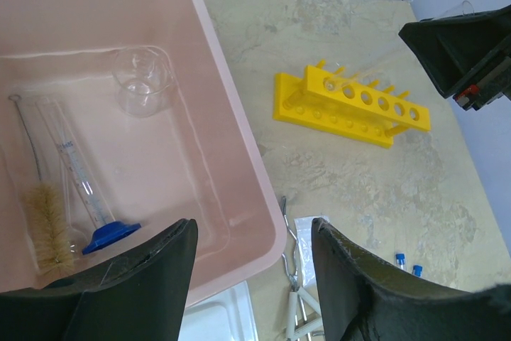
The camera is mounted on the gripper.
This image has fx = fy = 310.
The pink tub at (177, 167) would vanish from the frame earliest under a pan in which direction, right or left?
Right
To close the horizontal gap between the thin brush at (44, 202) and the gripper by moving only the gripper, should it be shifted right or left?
Left
